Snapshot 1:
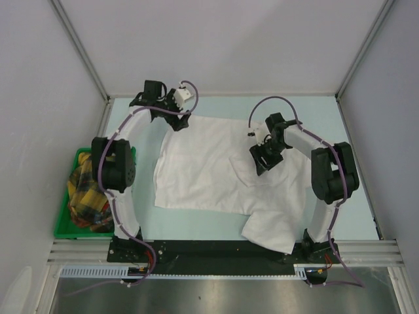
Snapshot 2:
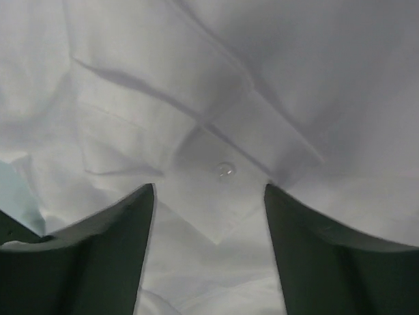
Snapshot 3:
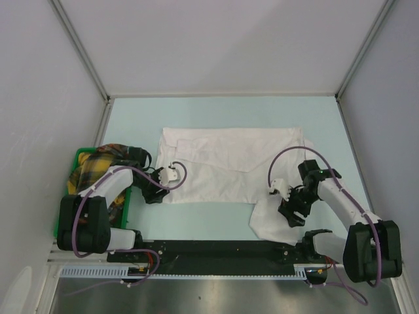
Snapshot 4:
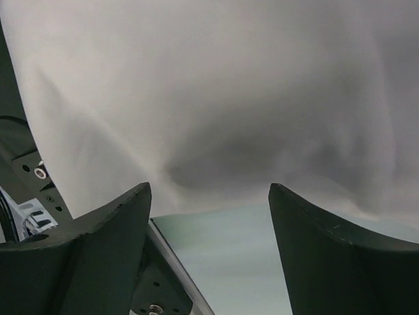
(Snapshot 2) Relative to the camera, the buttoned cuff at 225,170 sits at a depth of 16.7 cm.
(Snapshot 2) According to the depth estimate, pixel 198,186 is 18.2 cm from the camera.
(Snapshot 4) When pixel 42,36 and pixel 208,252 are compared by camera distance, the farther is pixel 208,252.
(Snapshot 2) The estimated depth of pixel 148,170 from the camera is 18.7 cm.
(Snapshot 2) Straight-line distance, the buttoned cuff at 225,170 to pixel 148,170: 5.6 cm.
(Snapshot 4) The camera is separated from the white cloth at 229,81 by 14.3 cm.
